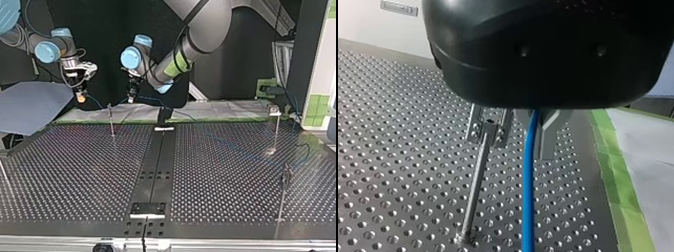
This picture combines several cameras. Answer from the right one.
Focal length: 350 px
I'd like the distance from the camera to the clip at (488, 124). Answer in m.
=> 0.262 meters
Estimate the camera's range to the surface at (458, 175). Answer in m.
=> 0.395 meters
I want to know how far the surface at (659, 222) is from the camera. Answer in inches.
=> 15.9 inches
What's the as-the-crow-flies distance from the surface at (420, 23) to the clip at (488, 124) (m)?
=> 0.964 meters
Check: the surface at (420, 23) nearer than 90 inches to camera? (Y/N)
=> Y
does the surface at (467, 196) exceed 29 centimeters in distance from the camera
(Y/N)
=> Y
